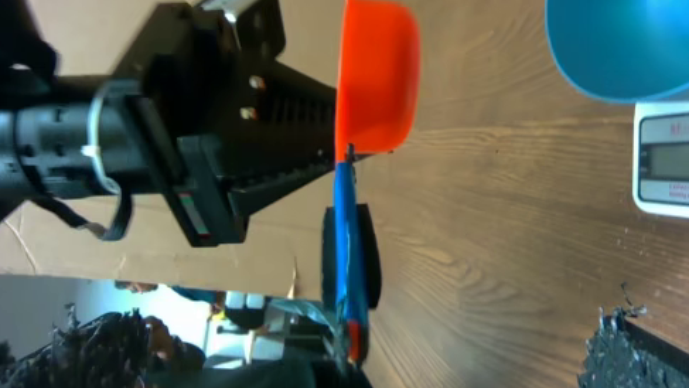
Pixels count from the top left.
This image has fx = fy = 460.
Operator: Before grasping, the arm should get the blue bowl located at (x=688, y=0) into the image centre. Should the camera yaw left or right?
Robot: Right.
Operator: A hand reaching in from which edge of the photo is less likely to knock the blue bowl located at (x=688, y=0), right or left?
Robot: Left.
